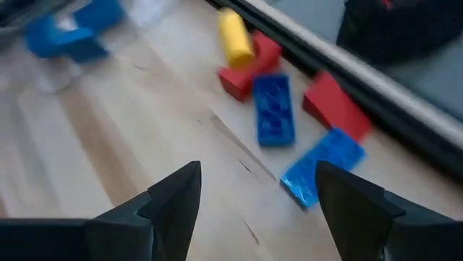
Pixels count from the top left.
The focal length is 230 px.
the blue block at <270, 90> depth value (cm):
21.9
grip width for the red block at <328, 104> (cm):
3.4
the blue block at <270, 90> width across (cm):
3.1
